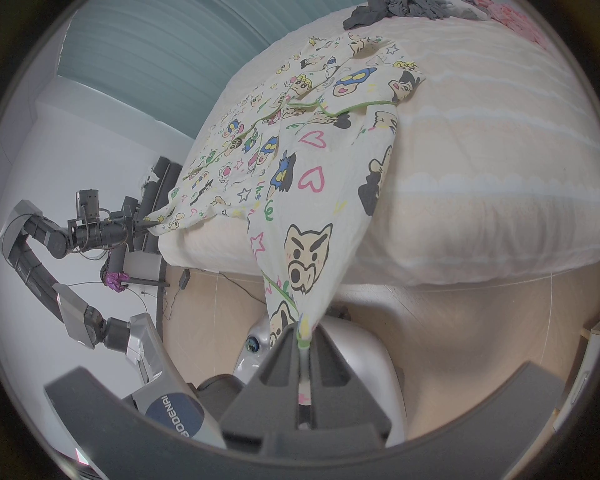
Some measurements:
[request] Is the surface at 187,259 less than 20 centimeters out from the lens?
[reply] no
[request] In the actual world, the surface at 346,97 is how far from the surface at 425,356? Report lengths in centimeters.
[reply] roughly 61.7 centimeters
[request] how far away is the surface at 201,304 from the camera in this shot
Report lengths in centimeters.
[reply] roughly 108.0 centimeters
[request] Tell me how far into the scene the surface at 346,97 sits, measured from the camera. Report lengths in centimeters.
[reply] roughly 12.5 centimeters
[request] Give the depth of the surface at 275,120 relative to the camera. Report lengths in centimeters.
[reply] roughly 21.9 centimeters
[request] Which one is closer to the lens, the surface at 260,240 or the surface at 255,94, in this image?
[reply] the surface at 260,240
